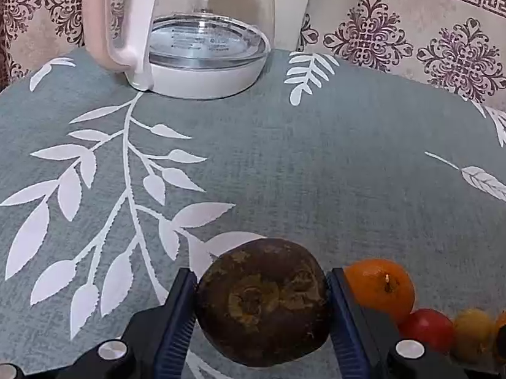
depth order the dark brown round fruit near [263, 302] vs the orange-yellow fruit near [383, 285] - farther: the orange-yellow fruit
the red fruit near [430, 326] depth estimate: 6.2 in
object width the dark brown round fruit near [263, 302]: 1.6 in
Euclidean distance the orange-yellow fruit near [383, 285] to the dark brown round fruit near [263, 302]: 3.2 in
